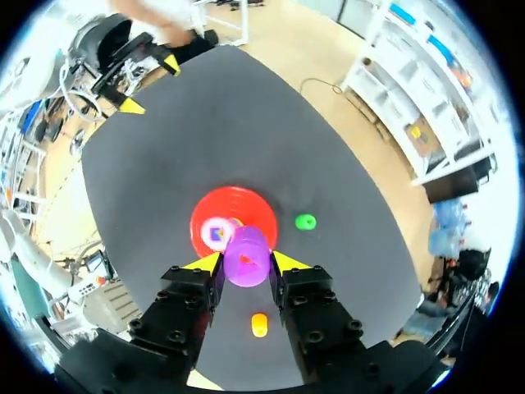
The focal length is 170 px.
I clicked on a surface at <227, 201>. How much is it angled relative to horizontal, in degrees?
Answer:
4
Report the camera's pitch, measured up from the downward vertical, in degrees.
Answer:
9
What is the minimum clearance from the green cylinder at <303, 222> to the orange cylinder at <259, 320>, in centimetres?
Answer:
19.7
